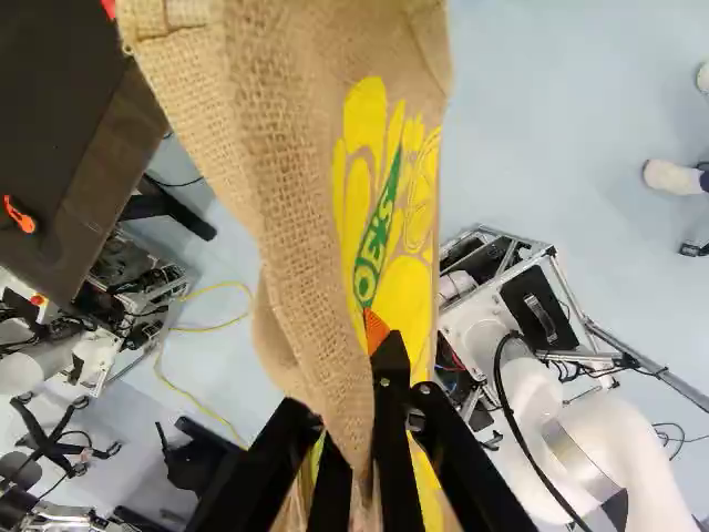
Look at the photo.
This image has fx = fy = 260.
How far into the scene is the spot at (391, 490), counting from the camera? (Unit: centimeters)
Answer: 8.6cm
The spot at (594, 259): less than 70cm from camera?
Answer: No
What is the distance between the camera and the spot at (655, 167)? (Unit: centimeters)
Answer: 109.0cm
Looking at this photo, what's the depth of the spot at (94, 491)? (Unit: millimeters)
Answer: 1797mm
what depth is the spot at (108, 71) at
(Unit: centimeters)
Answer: 49.6cm
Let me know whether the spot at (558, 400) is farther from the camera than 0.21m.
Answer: Yes
